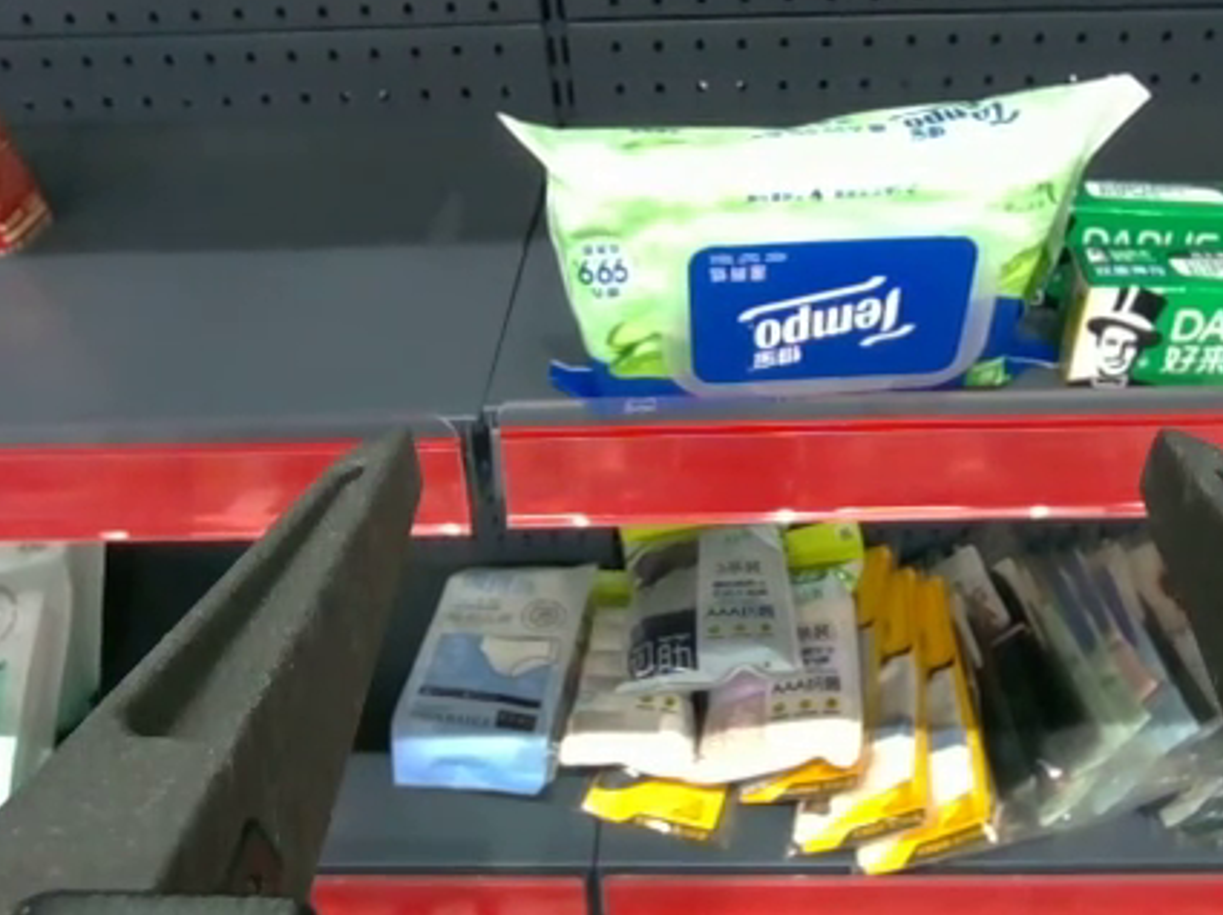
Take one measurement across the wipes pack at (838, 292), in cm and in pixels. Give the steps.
Physical size ≈ 9.0 cm
Edges: (826, 122), (845, 389)
Size in pixels = √((845 - 826)² + (389 - 122)²) = 268 px
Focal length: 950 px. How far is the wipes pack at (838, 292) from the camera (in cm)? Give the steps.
Distance from the camera = focal length × physical size / size in pixels = 950 × 9.0 / 268 = 31.9 cm
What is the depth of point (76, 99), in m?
0.586
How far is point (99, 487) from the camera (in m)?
0.372
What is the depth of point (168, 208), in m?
0.514
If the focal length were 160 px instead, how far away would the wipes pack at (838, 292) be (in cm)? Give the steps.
Distance from the camera = focal length × physical size / size in pixels = 160 × 9.0 / 268 = 5.4 cm
